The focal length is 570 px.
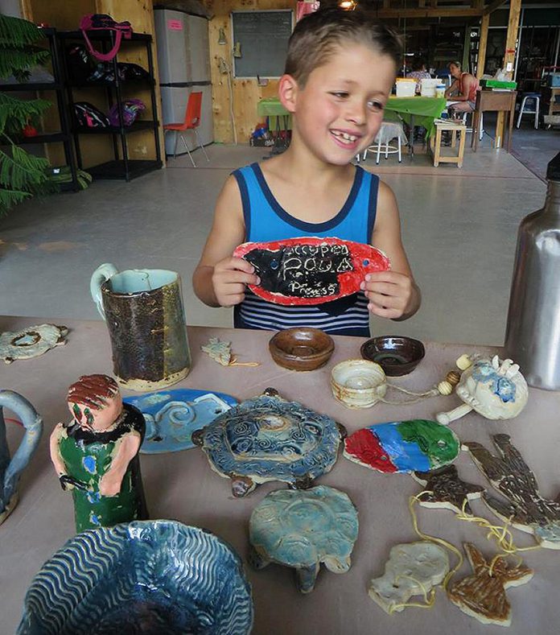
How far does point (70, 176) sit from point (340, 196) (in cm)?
470

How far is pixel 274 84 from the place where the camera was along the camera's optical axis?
7.90 metres

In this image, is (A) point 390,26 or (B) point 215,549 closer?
(B) point 215,549

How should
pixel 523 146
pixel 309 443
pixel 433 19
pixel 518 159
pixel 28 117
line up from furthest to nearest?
1. pixel 433 19
2. pixel 523 146
3. pixel 518 159
4. pixel 28 117
5. pixel 309 443

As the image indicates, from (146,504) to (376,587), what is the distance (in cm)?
27

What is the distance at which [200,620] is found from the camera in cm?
47

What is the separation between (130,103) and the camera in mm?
5906

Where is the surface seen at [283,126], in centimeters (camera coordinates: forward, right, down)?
(712, 5, -238)

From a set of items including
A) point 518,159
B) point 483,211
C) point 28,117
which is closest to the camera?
point 28,117

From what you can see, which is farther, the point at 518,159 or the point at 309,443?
the point at 518,159

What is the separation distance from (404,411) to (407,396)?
0.04 meters

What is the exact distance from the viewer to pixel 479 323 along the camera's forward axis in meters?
2.66

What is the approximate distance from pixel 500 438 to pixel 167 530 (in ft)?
1.50

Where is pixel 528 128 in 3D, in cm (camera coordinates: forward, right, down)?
(1053, 459, -350)

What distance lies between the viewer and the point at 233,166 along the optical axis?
21.0ft

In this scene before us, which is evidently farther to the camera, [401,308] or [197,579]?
[401,308]

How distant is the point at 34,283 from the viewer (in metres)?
3.14

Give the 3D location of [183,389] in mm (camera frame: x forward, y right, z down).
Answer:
(878, -149, 110)

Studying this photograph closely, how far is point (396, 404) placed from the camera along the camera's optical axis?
2.72 ft

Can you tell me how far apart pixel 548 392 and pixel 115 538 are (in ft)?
2.17

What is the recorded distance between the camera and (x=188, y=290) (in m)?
3.00

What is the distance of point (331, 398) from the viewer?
0.84 meters

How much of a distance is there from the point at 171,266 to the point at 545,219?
272 cm
